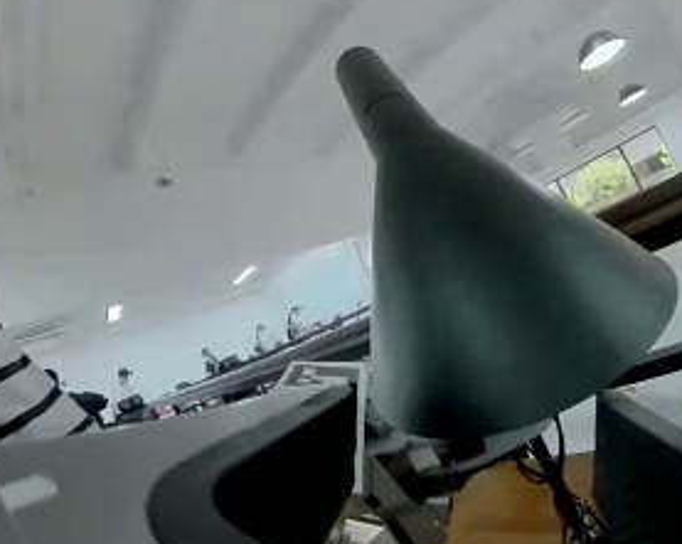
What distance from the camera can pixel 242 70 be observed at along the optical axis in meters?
4.098

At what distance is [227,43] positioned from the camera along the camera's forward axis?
3644mm

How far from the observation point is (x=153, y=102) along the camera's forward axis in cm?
411.3

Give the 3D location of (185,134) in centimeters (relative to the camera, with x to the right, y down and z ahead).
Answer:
(-211.4, -172.1, 484.9)

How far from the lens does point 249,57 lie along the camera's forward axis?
3943 mm

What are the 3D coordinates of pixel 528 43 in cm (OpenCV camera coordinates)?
(266.3, -350.7, 448.4)

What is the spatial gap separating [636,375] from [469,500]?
0.374 m

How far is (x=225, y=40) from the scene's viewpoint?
3597 mm

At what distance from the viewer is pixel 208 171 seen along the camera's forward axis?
541.8cm

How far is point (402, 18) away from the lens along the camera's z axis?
3860mm

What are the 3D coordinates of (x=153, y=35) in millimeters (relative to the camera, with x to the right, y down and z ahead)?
(-1961, -2150, 3250)

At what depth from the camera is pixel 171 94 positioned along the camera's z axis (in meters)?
4.098

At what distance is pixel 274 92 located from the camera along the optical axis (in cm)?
463.5
